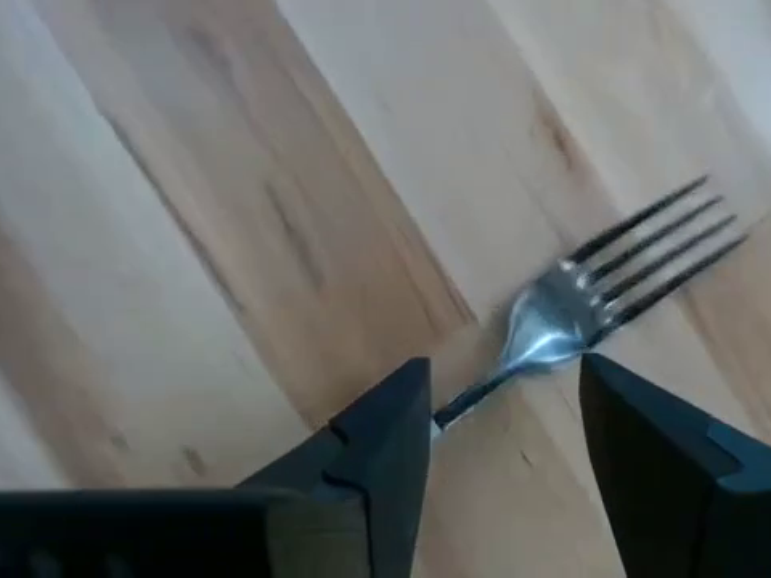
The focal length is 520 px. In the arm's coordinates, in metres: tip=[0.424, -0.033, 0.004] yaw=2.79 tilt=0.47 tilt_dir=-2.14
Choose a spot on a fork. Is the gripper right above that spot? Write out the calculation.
Fork: at (609, 275)
Where the gripper would land: (499, 375)
Error right in the picture ≈ 0.027 m
Error up in the picture ≈ 0.024 m
Picture right, in the arm's axes = (cos(yaw), sin(yaw)) = (cos(2.79), sin(2.79)) = (-0.939, 0.344)
Picture up, in the arm's axes = (-sin(yaw), cos(yaw)) = (-0.344, -0.939)
Move = error right × picture right + error up × picture up = 0.027 × (-0.939, 0.344) + 0.024 × (-0.344, -0.939) = (-0.034, -0.013) m
Target = tip + move = (0.424, -0.033) + (-0.034, -0.013) = (0.390, -0.046) m
Length of the move = √((-0.034)² + (-0.013)²) = 0.036 m
Lined up (within 0.02 m)? 0.036 ≥ 0.02, so no
